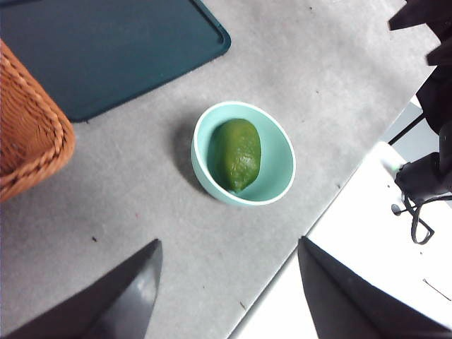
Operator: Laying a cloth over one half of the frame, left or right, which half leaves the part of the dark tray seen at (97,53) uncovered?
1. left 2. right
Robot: 2. right
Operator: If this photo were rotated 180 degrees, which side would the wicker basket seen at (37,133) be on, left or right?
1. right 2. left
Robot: 1. right
